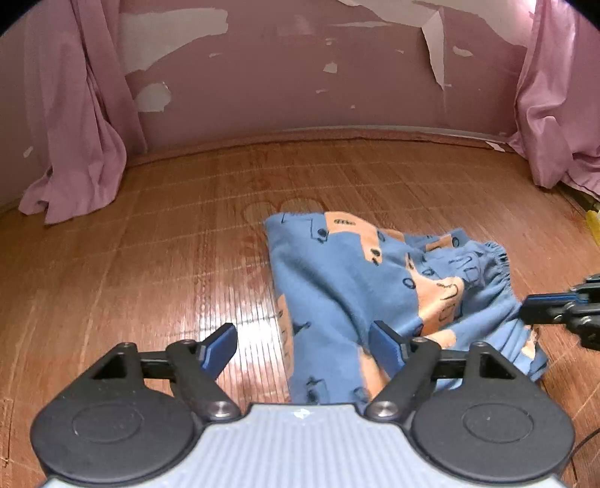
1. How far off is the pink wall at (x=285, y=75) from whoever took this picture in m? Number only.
0.407
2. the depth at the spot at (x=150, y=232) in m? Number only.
0.265
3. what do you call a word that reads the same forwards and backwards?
a palindrome
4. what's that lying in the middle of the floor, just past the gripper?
It's a blue garment with an orange and dark print, probably pants.
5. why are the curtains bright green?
They aren't green, the curtains are pink.
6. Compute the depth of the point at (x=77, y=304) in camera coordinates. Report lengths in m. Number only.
0.191
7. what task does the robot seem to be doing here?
folding a piece of clothing
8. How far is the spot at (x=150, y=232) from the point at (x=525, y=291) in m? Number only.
0.396
